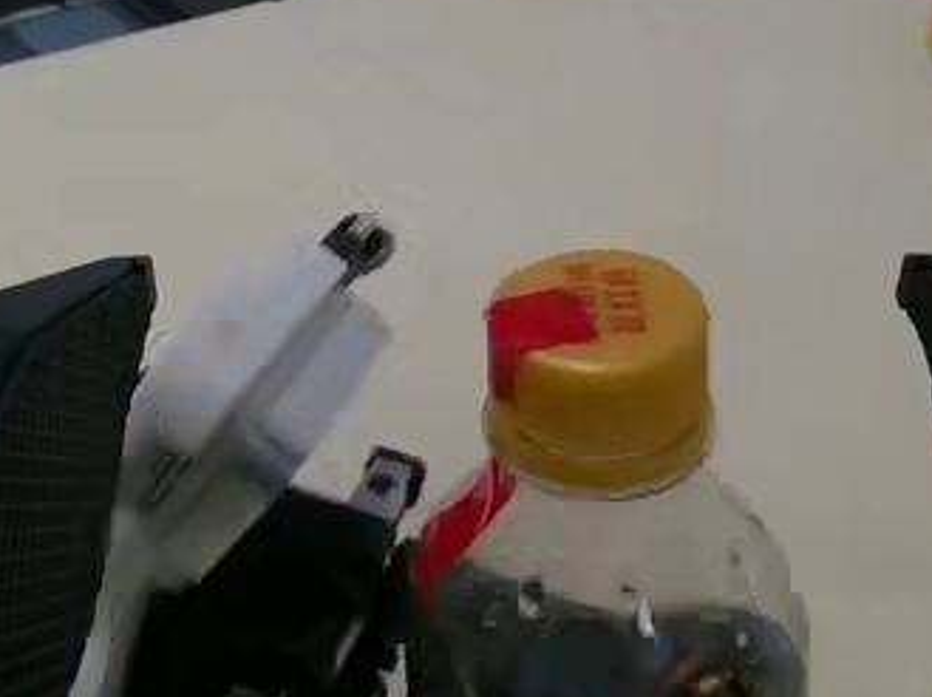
Query: Looking at the orange-yellow cap, how wide is it? Reply in plain English.
Result: Around 27 mm, I'd say.
